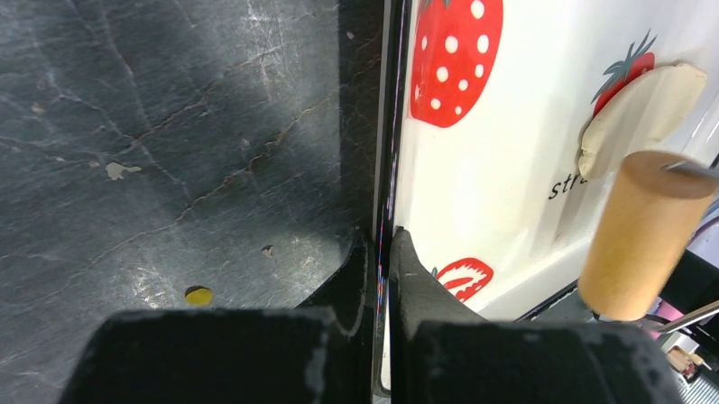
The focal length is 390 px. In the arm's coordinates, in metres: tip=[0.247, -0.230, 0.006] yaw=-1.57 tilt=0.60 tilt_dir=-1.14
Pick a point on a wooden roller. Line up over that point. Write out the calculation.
Wooden roller: at (659, 200)
Where the gripper would land: (377, 230)
Error right in the image ≈ 0.119 m
Error up in the image ≈ -0.004 m
Image right, in the arm's axes = (cos(yaw), sin(yaw)) = (cos(-1.57), sin(-1.57)) = (0.001, -1.000)
Image up, in the arm's axes = (-sin(yaw), cos(yaw)) = (1.000, 0.001)
Move = error right × image right + error up × image up = 0.119 × (0.001, -1.000) + (-0.004) × (1.000, 0.001) = (-0.004, -0.119) m
Target = tip + move = (0.247, -0.230) + (-0.004, -0.119) = (0.243, -0.349) m
Distance to move = √((-0.004)² + (-0.119)²) = 0.119 m
Lined up already (within 0.02 m)? 0.119 ≥ 0.02, so no
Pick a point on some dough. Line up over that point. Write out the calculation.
Dough: at (644, 113)
Where the gripper would land: (377, 230)
Error right in the image ≈ 0.176 m
Error up in the image ≈ 0.007 m
Image right, in the arm's axes = (cos(yaw), sin(yaw)) = (cos(-1.57), sin(-1.57)) = (0.001, -1.000)
Image up, in the arm's axes = (-sin(yaw), cos(yaw)) = (1.000, 0.001)
Move = error right × image right + error up × image up = 0.176 × (0.001, -1.000) + 0.007 × (1.000, 0.001) = (0.007, -0.176) m
Target = tip + move = (0.247, -0.230) + (0.007, -0.176) = (0.254, -0.406) m
Distance to move = √(0.007² + (-0.176)²) = 0.176 m
Lined up already (within 0.02 m)? 0.176 ≥ 0.02, so no
